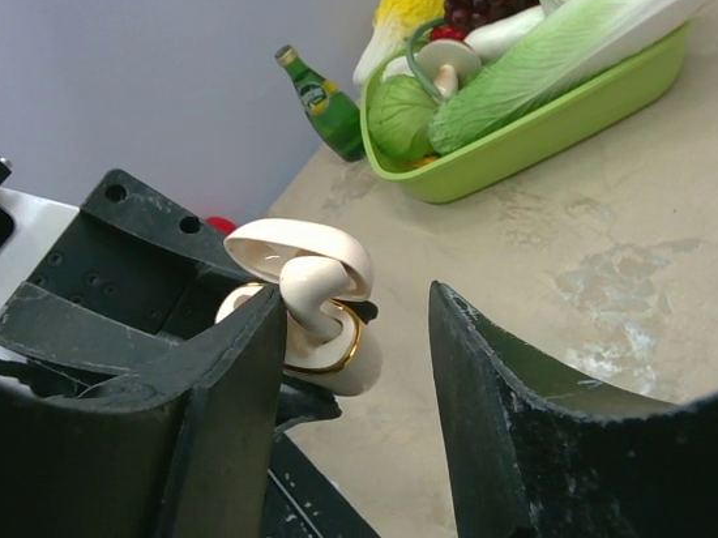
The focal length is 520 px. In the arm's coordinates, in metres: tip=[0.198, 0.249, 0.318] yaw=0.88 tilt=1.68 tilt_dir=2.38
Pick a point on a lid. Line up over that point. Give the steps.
Lid: at (266, 243)
Where the gripper would land: (355, 294)
Error right in the picture ≈ -0.016 m
Error up in the picture ≈ 0.010 m
Picture right, in the arm's axes = (cos(yaw), sin(yaw)) = (cos(0.88), sin(0.88)) = (0.637, 0.771)
Picture up, in the arm's axes = (-sin(yaw), cos(yaw)) = (-0.771, 0.637)
Move = error right × picture right + error up × picture up = -0.016 × (0.637, 0.771) + 0.010 × (-0.771, 0.637) = (-0.018, -0.006) m
Goal = tip + move = (0.198, 0.249) + (-0.018, -0.006) = (0.180, 0.243) m
Distance to move = √((-0.018)² + (-0.006)²) = 0.019 m
Already lined up (within 0.02 m)? 0.019 < 0.02, so yes
